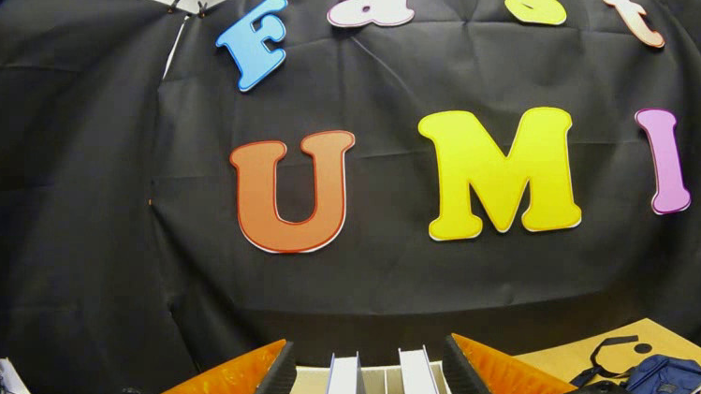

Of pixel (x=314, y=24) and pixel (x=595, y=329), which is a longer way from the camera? Pixel (x=314, y=24)
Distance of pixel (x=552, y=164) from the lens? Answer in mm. About 476mm
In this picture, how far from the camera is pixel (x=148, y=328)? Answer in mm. About 536mm
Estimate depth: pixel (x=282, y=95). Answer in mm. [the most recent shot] About 633mm
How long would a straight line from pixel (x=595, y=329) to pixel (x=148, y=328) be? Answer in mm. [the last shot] About 1075mm
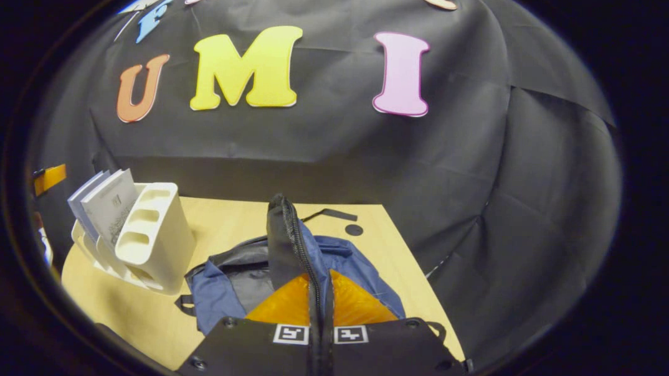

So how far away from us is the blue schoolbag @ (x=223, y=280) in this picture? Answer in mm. About 339mm
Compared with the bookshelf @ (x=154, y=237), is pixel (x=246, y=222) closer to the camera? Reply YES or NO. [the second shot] NO
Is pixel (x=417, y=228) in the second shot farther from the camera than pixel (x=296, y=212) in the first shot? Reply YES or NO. YES
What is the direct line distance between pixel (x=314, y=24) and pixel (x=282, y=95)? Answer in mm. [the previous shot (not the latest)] About 254mm
